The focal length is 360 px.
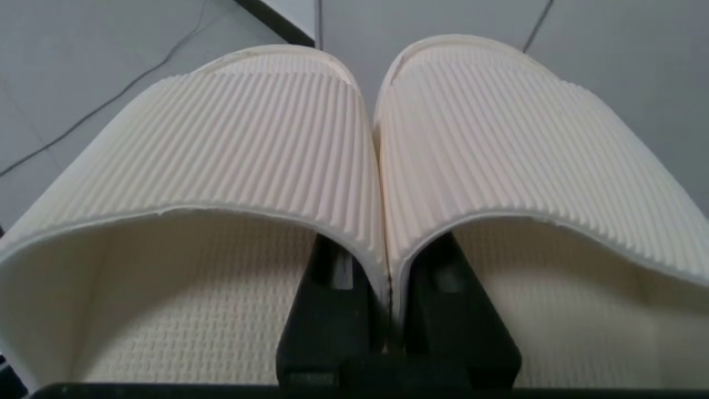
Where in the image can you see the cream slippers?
(366,190)

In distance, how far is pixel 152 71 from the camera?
3.505ft

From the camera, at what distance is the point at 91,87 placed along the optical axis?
1.033m

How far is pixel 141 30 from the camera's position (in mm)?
1166

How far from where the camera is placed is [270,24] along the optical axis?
0.929 metres

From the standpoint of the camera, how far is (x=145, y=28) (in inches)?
46.15

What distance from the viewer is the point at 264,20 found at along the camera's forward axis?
935mm

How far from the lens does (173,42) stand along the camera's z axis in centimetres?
113.0

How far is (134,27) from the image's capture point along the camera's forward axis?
1.176 m
